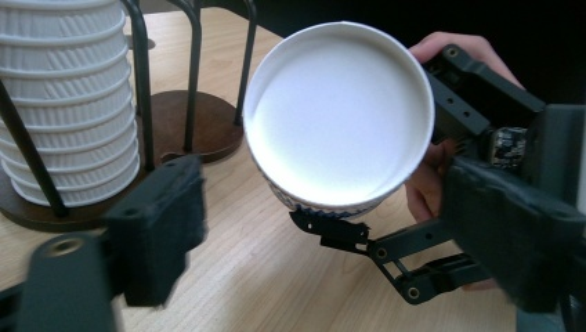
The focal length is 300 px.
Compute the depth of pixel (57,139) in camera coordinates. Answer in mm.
161
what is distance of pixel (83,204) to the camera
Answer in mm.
198
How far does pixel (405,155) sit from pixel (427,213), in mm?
102
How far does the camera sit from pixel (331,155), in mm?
95
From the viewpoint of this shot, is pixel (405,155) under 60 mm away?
no
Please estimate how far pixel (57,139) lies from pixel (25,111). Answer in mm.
20
